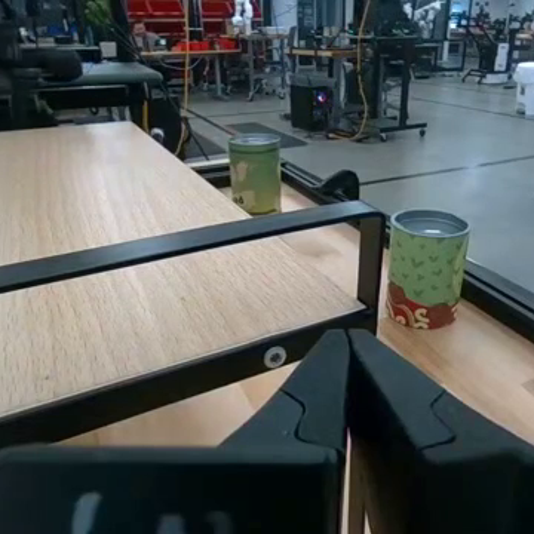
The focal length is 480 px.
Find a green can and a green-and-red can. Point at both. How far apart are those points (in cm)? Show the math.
Green can: pixel (252, 171), depth ≈ 63.0 cm
Green-and-red can: pixel (429, 269), depth ≈ 38.2 cm
Gap in the image plane ≈ 21.1 cm
Depth gap = 63.0 - 38.2 = 24.8 cm
Distance = sqrt(gap in the image plane^2 + depth gap^2) = sqrt(21.1^2 + 24.8^2) = 32.6 cm
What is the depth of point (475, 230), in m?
3.067
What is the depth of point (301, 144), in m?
5.175
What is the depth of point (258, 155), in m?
0.624
